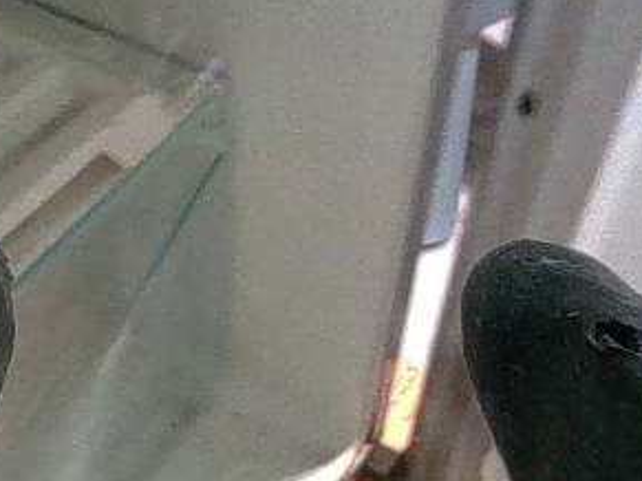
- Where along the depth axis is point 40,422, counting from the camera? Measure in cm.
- 33.8 cm.
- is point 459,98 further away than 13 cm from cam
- Yes.
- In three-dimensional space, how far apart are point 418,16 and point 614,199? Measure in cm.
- 8.9 cm.
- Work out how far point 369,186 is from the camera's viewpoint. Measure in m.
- 0.347 m.
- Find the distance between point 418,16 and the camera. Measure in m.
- 0.285 m.
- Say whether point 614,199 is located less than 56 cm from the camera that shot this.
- Yes.
